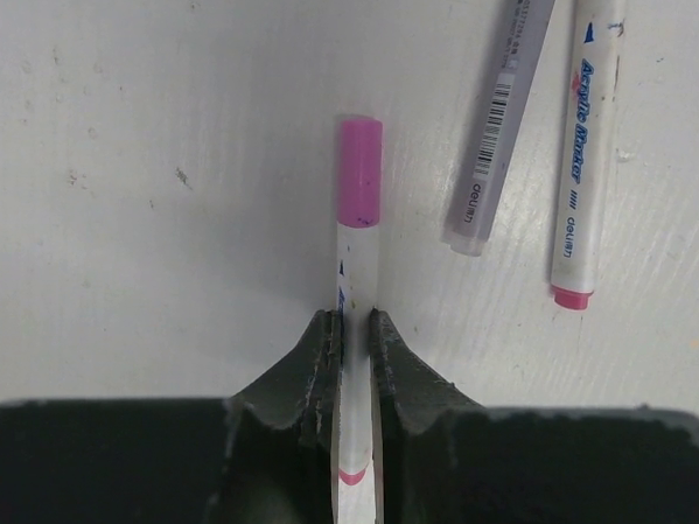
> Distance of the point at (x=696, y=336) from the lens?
15.0 cm.
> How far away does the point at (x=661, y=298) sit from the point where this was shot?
14.7 cm.
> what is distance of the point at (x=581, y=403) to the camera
15.8 cm.
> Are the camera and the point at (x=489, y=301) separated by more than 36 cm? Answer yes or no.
No.
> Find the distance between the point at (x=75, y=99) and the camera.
13.7 cm.
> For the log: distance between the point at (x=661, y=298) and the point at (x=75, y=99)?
19.4 cm.
